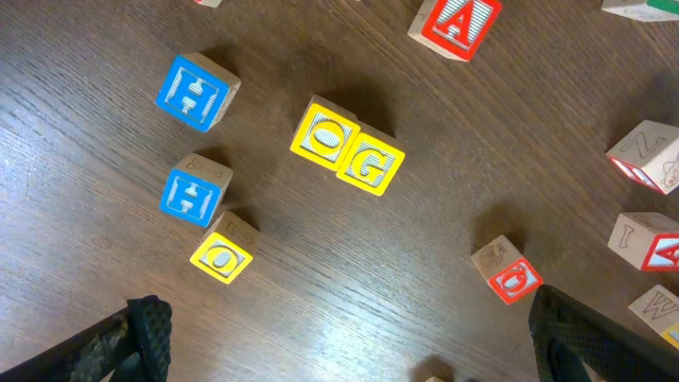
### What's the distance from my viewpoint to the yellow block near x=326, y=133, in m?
The depth is 0.191 metres.

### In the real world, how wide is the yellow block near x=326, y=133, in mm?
It's about 30 millimetres across.

